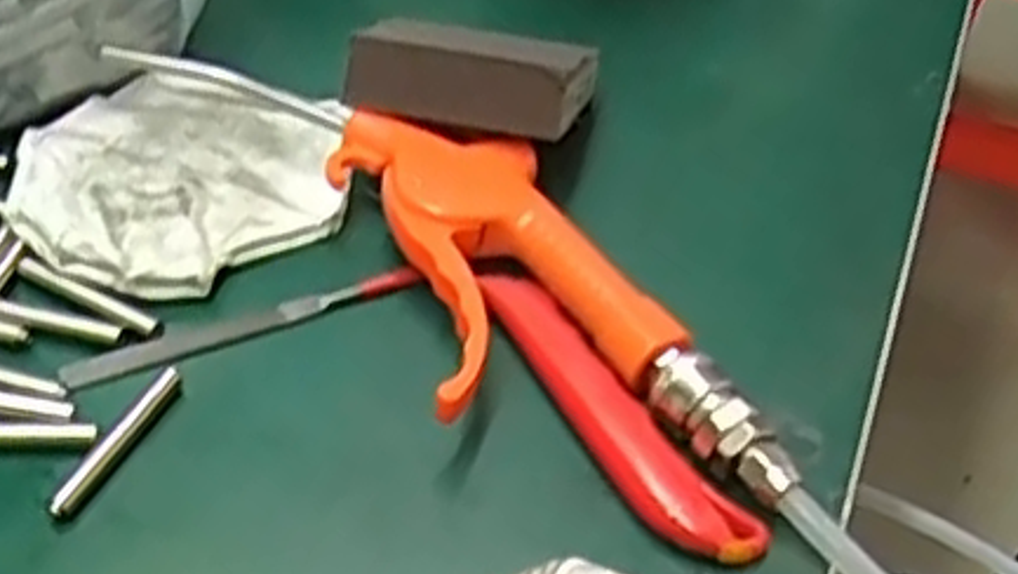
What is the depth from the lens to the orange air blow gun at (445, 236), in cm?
42.0
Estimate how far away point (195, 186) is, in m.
0.446
